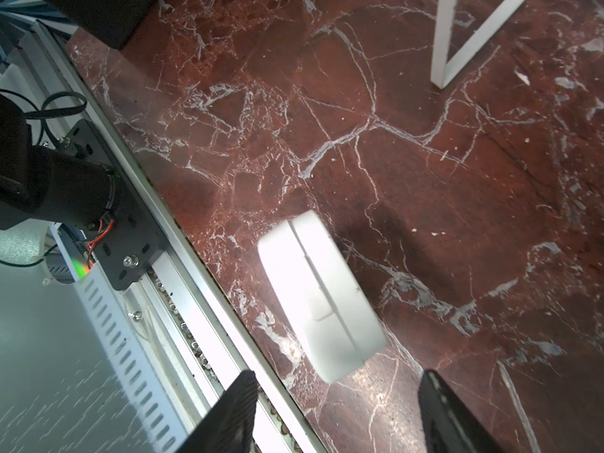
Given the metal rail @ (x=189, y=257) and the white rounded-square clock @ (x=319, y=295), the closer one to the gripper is the white rounded-square clock.
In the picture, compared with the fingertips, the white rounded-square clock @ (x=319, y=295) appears higher.
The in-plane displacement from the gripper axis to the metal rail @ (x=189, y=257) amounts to 147 mm to the left and 58 mm down.
